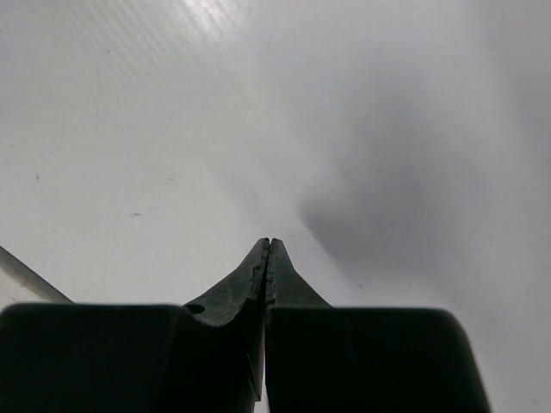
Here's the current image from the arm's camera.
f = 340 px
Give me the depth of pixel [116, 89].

15.4cm

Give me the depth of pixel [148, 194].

18.4cm

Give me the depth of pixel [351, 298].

20.5cm

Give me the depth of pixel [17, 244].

22.2cm

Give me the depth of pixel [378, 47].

13.1cm

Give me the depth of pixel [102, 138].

17.0cm

